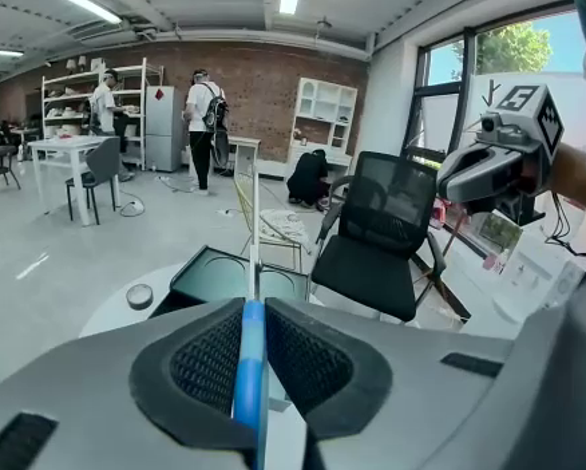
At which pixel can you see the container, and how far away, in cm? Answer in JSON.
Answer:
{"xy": [214, 279], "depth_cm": 51.6}

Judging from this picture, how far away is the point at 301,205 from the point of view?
4.369 m

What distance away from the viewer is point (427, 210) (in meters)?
1.541

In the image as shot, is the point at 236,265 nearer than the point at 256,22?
Yes

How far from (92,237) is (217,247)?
1.691 metres

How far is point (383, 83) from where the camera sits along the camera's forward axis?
13.101ft

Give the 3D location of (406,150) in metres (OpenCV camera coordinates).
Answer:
(2.571, -1.761, 4.051)

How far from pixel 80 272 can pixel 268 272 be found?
2246 millimetres

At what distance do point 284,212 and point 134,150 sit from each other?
526.0cm

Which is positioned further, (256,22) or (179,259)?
(256,22)

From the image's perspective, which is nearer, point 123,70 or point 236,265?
point 236,265

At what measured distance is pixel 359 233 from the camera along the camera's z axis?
1.809 m

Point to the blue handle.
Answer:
(250, 364)

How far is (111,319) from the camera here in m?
0.411

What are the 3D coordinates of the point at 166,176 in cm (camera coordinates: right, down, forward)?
(-316.0, -142.8, 424.7)

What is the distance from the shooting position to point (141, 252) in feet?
6.417

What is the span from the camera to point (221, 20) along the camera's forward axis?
124.59 inches

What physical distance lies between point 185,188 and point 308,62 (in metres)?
4.637

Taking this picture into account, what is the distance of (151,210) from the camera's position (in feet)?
9.022
